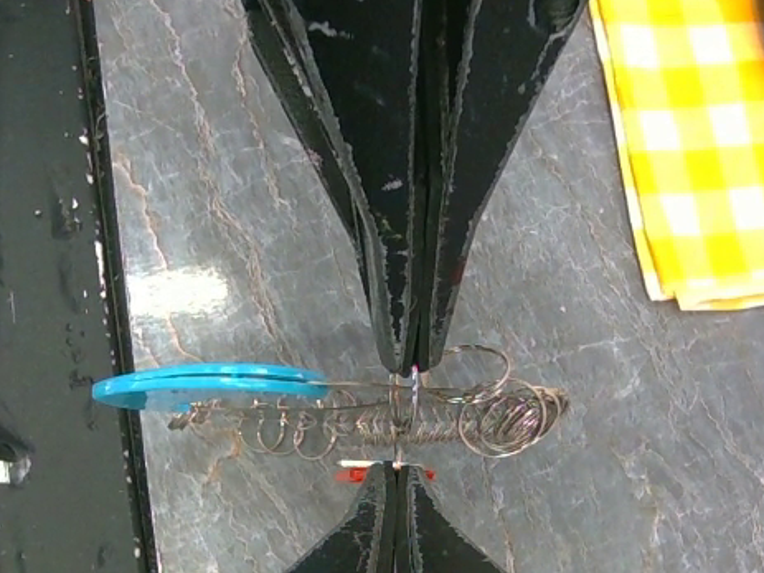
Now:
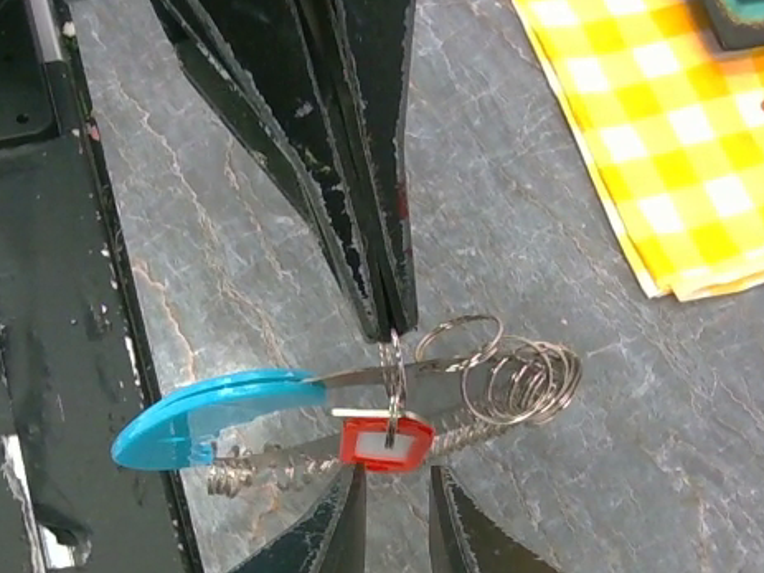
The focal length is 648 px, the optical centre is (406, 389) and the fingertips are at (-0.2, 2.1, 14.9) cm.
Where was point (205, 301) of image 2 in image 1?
[190, 217]
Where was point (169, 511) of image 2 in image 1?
[121, 439]
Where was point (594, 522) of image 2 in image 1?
[553, 517]
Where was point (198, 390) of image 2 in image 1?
[203, 372]
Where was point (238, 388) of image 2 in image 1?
[244, 380]
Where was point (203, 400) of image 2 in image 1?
[207, 382]
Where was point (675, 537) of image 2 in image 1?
[626, 543]
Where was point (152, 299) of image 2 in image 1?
[131, 204]
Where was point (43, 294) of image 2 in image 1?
[6, 174]
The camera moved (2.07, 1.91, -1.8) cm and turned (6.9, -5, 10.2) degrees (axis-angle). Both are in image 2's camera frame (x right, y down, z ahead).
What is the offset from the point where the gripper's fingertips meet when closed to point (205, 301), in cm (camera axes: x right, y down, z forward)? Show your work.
Match in image 1: (190, 217)
Lens distortion: small
Without the rotation = (190, 217) rotated by (-6.9, 5, -10.2) degrees = (236, 335)
Parallax in y = 335 - 301 = 34 px
Pixels from centre = 335 - 389 = -54 px
Depth = (focal length × move down - pixels from centre × move ahead) / parallax = (648 × 1.91 - (-54) × (-1.8)) / 34 = (1237.68 - 97.2) / 34 = 1140.48 / 34 = 33.5 cm
Right of the camera = (x - centre x) × depth / focal length = (205 - 406) × 33.5 / 648 = -10.4 cm
Down from the camera = (y - centre y) × depth / focal length = (301 - 389) × 33.5 / 648 = -4.5 cm
From the fingertips = (right, down, depth) - fingertips = (-10.4, -4.5, 33.5) - (-0.2, 2.1, 14.9) = (-10.2, -6.6, 18.6) cm
Between the fingers? no
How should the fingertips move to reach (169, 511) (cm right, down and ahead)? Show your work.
Match in image 1: (121, 439)
Lens distortion: small
Without the rotation = (121, 439) rotated by (-6.9, 5, -10.2) degrees = (201, 560)
Parallax in y = 560 - 511 = 49 px
Pixels from centre = 560 - 389 = 171 px
Depth = (focal length × move down - pixels from centre × move ahead) / parallax = (648 × 1.91 - 171 × (-1.8)) / 49 = (1237.68 - (-307.8)) / 49 = 1545.48 / 49 = 31.5 cm
Right of the camera = (x - centre x) × depth / focal length = (169 - 406) × 31.5 / 648 = -11.5 cm
Down from the camera = (y - centre y) × depth / focal length = (511 - 389) × 31.5 / 648 = 5.9 cm
From the fingertips = (right, down, depth) - fingertips = (-11.5, 5.9, 31.5) - (-0.2, 2.1, 14.9) = (-11.3, 3.8, 16.6) cm
Between the fingers? no
